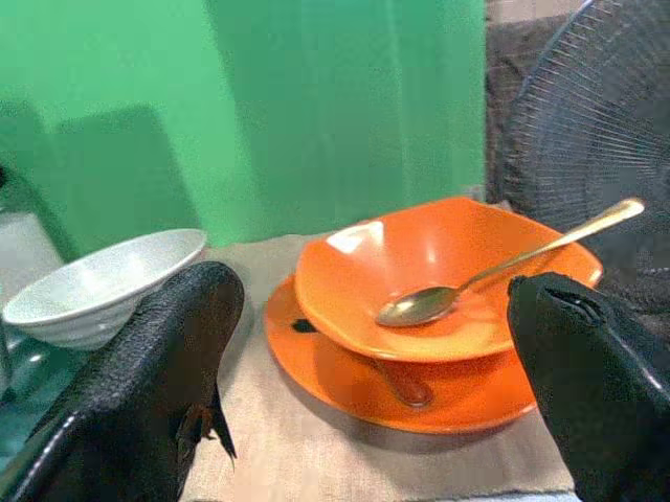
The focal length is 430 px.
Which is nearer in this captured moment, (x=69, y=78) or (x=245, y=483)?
(x=245, y=483)

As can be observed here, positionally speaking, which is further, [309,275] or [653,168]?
[653,168]

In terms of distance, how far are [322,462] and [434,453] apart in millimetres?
61

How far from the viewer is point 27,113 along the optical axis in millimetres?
440

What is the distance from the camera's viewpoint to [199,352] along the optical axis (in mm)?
76

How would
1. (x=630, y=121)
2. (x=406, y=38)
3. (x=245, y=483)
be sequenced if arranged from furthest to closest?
1. (x=630, y=121)
2. (x=406, y=38)
3. (x=245, y=483)

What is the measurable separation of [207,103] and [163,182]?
4.17 inches

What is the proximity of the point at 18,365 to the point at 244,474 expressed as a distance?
21.7 cm

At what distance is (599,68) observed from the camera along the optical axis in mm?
477

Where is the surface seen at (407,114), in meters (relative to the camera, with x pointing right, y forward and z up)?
(0.071, 0.438, 0.139)

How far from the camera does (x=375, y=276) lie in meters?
0.346

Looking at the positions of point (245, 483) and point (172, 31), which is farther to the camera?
point (172, 31)

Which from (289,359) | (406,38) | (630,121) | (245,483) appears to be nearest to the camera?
(245,483)

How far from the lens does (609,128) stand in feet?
1.621

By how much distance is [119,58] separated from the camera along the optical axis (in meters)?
0.416

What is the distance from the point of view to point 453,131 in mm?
444

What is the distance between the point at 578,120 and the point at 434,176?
189mm

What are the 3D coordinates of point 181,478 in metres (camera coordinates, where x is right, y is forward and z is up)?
(-0.026, 0.071, -0.038)

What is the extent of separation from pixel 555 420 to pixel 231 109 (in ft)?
1.399

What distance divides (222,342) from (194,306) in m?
0.017

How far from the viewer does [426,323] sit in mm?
307

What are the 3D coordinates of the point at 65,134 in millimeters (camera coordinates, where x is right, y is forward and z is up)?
(-291, 451, 123)

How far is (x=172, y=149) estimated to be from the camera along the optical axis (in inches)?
18.08
